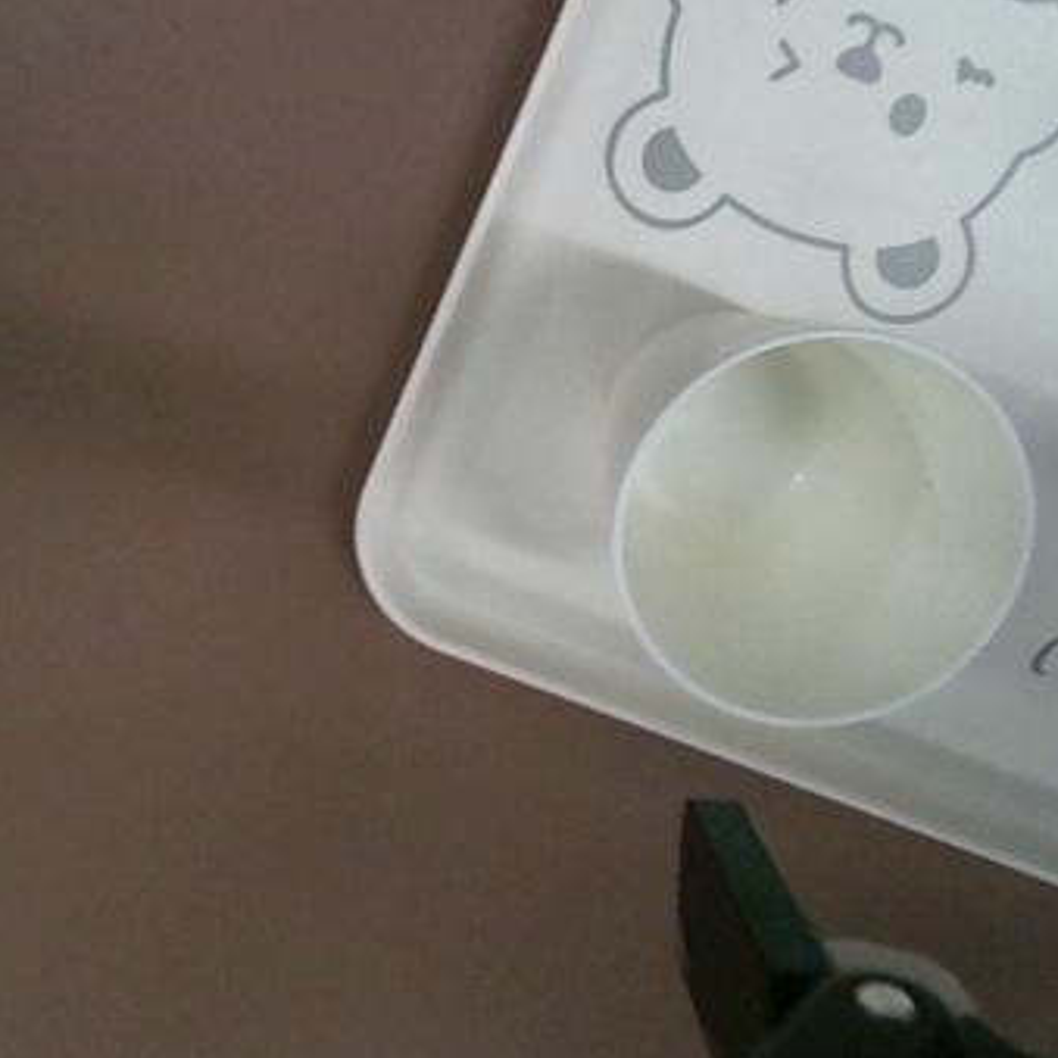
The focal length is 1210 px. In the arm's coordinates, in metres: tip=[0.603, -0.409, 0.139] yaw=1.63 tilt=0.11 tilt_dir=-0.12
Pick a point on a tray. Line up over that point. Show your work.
Tray: at (878, 73)
Spot straight below the gripper: (369, 547)
Error right in the picture ≈ 0.121 m
Error up in the picture ≈ 0.112 m
Picture right, in the arm's axes = (cos(yaw), sin(yaw)) = (cos(1.63), sin(1.63)) = (-0.059, 0.998)
Picture up, in the arm's axes = (-sin(yaw), cos(yaw)) = (-0.998, -0.059)
Move = error right × picture right + error up × picture up = 0.121 × (-0.059, 0.998) + 0.112 × (-0.998, -0.059) = (-0.119, 0.114) m
Target = tip + move = (0.603, -0.409) + (-0.119, 0.114) = (0.484, -0.295) m
Length of the move = √((-0.119)² + 0.114²) = 0.165 m
Already lined up (within 0.02 m)? 0.165 ≥ 0.02, so no
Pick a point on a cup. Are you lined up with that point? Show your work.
Cup: at (822, 519)
Spot straight below the gripper: (369, 547)
Error right in the picture ≈ 0.112 m
Error up in the picture ≈ 0.004 m
Picture right, in the arm's axes = (cos(yaw), sin(yaw)) = (cos(1.63), sin(1.63)) = (-0.059, 0.998)
Picture up, in the arm's axes = (-sin(yaw), cos(yaw)) = (-0.998, -0.059)
Move = error right × picture right + error up × picture up = 0.112 × (-0.059, 0.998) + 0.004 × (-0.998, -0.059) = (-0.011, 0.112) m
Target = tip + move = (0.603, -0.409) + (-0.011, 0.112) = (0.592, -0.297) m
Length of the move = √((-0.011)² + 0.112²) = 0.113 m
Lined up (within 0.02 m)? 0.113 ≥ 0.02, so no
